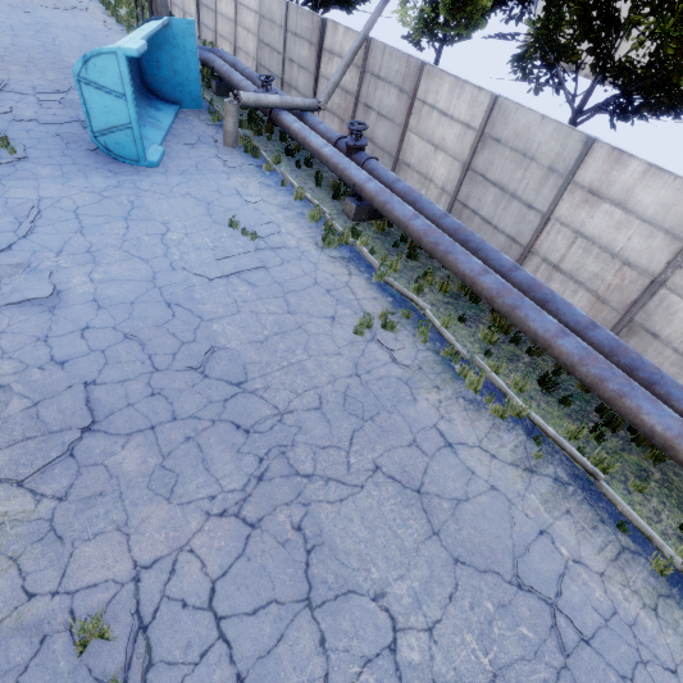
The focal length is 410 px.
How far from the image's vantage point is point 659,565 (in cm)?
591

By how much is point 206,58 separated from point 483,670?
22.1 metres

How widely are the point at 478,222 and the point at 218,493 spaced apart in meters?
10.2

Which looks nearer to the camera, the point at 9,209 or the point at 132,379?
the point at 132,379

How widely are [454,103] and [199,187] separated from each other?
7.58 m

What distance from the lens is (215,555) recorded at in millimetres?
4897

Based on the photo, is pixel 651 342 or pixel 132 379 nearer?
pixel 132 379

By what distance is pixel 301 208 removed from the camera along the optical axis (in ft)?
39.0

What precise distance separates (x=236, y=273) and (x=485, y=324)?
5772mm

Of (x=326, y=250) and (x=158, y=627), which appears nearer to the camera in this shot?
(x=158, y=627)

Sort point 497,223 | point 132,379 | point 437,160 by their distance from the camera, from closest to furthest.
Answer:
point 132,379, point 497,223, point 437,160

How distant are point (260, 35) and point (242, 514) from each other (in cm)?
2192

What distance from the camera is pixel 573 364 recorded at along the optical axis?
740 cm

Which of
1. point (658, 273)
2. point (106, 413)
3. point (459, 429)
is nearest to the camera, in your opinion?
point (106, 413)

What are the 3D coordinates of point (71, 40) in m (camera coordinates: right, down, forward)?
(-12.91, -14.38, 19.54)

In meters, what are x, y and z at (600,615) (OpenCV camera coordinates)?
(3.35, 3.55, 5.32)

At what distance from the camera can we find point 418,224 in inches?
388

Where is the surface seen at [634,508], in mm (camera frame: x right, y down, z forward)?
(4762, 2702, 6664)

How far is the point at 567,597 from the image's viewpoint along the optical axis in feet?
17.6

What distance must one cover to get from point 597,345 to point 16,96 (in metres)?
18.4

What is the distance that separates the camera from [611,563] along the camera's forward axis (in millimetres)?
5882

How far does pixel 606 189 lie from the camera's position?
899 centimetres

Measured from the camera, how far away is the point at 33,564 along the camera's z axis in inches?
176
